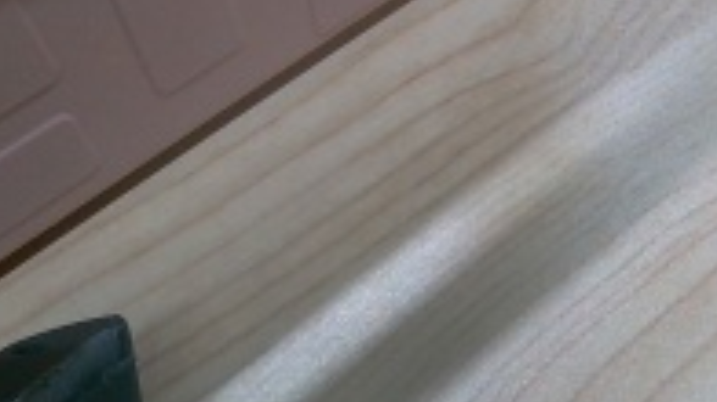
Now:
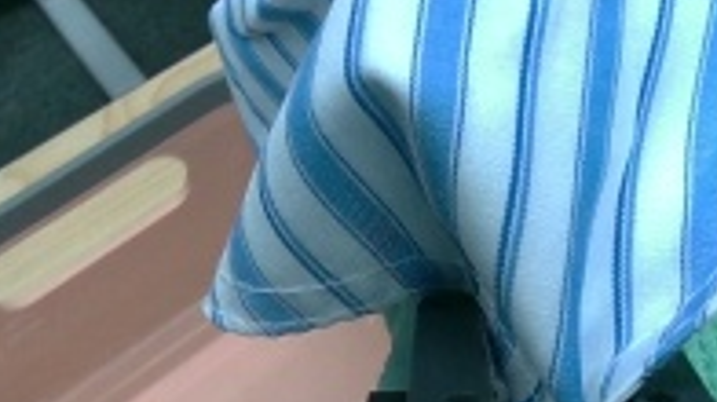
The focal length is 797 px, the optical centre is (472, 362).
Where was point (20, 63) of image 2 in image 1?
out of view
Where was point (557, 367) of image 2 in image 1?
moved
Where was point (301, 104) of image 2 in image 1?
out of view
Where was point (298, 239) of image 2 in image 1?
out of view
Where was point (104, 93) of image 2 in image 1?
out of view
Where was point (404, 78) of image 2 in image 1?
out of view
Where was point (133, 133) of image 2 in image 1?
out of view
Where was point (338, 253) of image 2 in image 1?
out of view
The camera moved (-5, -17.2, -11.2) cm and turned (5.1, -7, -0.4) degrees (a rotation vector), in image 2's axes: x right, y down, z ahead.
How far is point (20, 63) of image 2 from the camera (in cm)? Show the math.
In image 1: out of view, so can't triangulate
Estimated depth ≈ 133.2 cm
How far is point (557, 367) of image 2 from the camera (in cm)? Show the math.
In image 1: it moved, so can't triangulate
Estimated depth ≈ 8.5 cm
